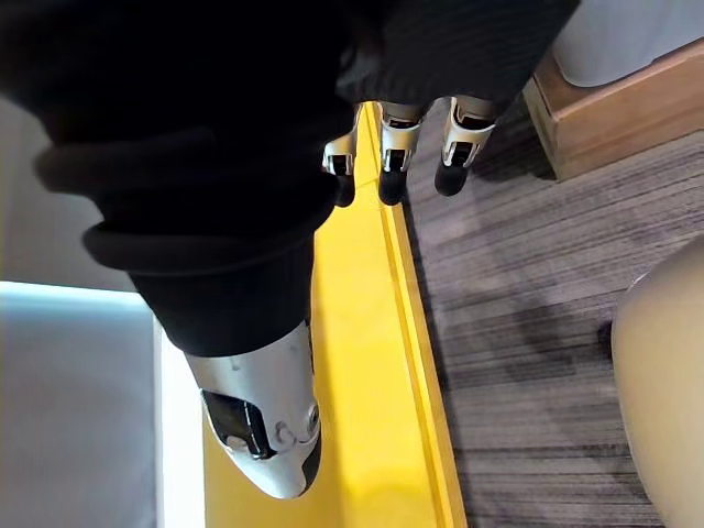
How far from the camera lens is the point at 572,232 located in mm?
540

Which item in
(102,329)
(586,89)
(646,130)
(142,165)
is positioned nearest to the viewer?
(142,165)

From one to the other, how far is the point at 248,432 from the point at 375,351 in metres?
0.409

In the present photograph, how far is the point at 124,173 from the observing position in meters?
0.043

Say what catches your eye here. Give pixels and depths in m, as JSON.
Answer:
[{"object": "cardboard box", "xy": [616, 99], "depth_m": 0.388}]

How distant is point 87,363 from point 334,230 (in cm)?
70.7

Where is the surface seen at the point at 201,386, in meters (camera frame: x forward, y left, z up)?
(0.061, 0.026, -0.020)

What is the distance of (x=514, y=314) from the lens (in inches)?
22.34

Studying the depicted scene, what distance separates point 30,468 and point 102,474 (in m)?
0.144

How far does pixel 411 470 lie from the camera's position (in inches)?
16.29

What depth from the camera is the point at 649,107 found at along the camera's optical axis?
1.346 feet

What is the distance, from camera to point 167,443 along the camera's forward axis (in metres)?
0.859

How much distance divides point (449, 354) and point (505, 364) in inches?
3.67

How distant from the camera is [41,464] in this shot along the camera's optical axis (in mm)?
676

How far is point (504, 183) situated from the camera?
0.607 m

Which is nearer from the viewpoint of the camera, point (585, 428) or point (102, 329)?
point (585, 428)

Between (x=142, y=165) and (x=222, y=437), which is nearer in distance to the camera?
(x=142, y=165)

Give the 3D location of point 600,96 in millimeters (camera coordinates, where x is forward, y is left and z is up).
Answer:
(380, -292, 205)
